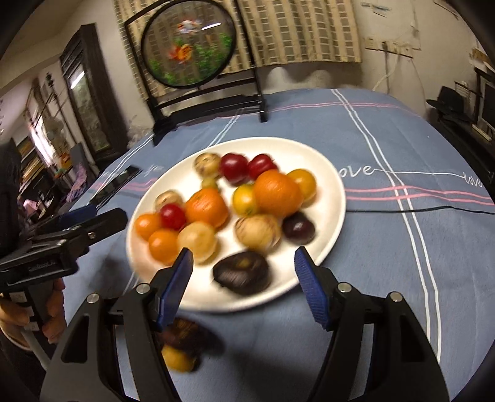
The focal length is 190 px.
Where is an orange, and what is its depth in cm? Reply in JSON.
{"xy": [279, 197], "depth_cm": 15.0}
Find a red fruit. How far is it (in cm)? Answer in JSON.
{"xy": [262, 162], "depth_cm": 21.8}
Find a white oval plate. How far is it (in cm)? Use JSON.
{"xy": [203, 295], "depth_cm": 14.6}
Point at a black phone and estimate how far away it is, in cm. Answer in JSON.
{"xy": [104, 196], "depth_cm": 35.2}
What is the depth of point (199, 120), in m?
0.552
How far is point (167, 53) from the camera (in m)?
0.386
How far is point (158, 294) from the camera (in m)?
0.070
